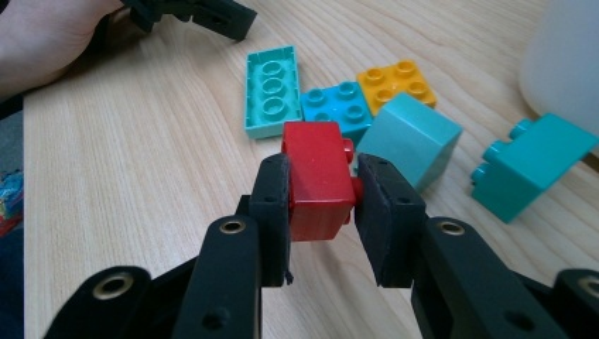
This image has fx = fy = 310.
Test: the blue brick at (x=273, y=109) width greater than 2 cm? yes
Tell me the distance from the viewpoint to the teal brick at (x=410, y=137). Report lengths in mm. Roughly 125 mm from the viewpoint.
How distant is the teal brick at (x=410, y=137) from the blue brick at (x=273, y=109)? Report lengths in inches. It comes to 3.2 in.
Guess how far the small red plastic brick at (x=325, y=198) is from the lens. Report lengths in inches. It's 3.5 in away.
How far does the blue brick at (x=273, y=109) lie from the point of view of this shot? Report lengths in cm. Roughly 17.6 cm.
